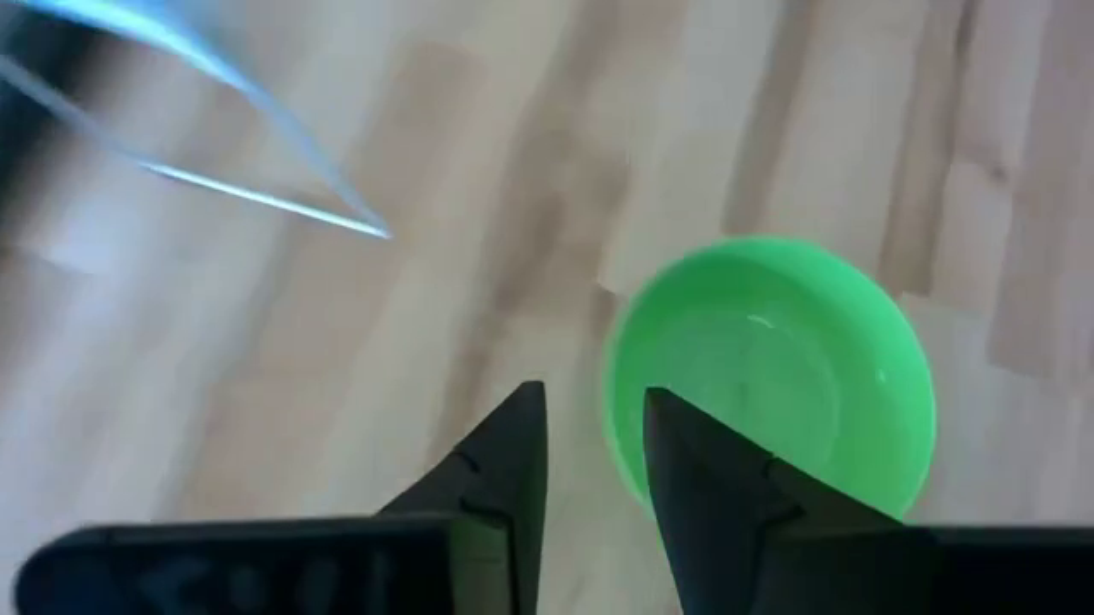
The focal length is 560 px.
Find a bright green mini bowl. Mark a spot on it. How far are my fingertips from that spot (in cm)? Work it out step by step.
Where the fingertips would meet: at (603, 409), depth ~ 11.0 cm
Bright green mini bowl: at (761, 330), depth ~ 24.4 cm
Ahead = object depth - fingertip depth = 24.4 - 11.0 = 13.4 cm
Right of the fingertips ~ 8.3 cm
Down from the fingertips ~ -1.1 cm
Total distance = sqrt(ahead**2 + right**2 + down**2) = sqrt(13.4**2 + 8.3**2 + (-1.1)**2) = 15.8 cm
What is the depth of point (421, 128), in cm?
26.7
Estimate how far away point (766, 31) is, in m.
0.279
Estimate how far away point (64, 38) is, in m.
0.263
